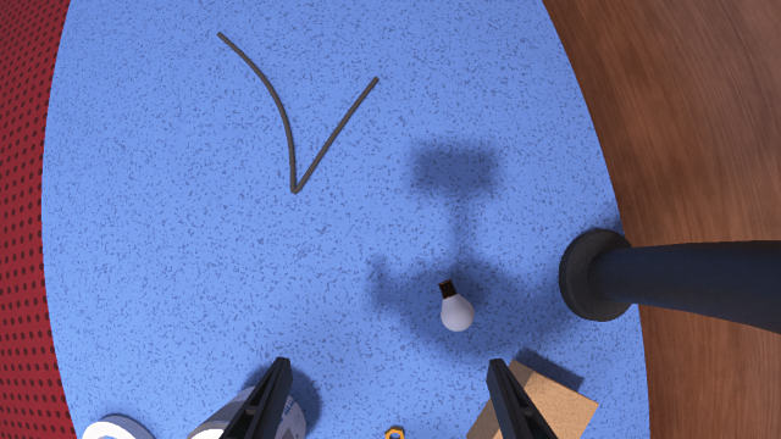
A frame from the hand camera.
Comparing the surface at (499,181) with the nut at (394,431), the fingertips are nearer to the nut at (394,431).
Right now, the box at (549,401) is 215 millimetres from the gripper tips.
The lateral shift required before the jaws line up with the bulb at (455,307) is 54 millimetres to the right.
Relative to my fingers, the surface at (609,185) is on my right.
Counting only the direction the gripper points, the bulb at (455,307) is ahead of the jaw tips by 165 millimetres.
